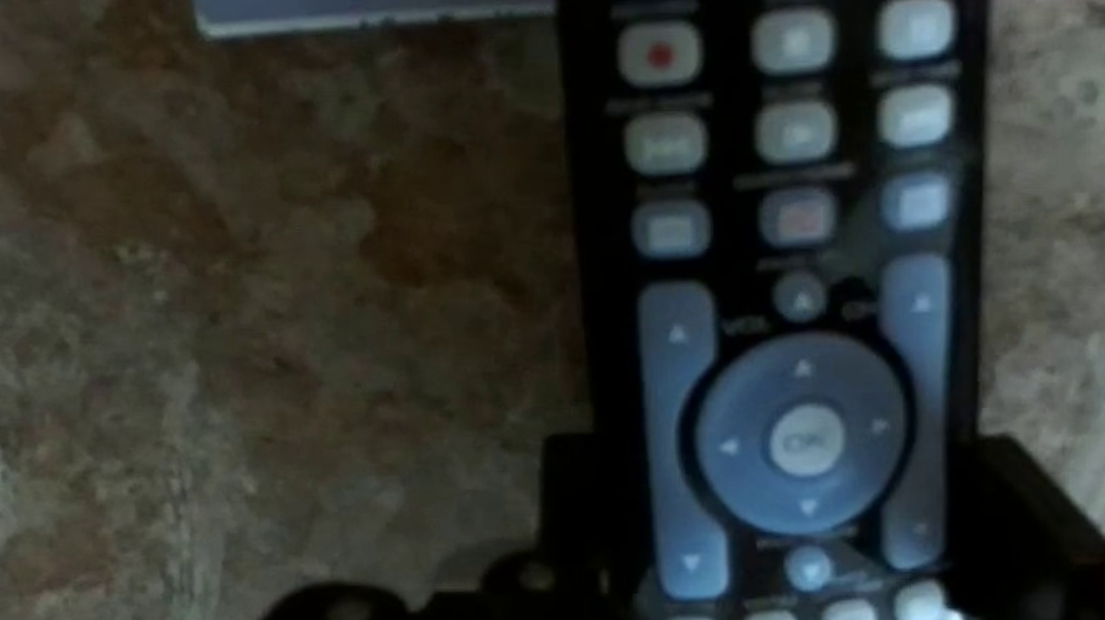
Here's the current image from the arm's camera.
What width must the gripper clear to close on the large round button at <803, 421>?
1) 11.0 centimeters 2) 4.2 centimeters 3) 2.6 centimeters 4) 6.8 centimeters
3
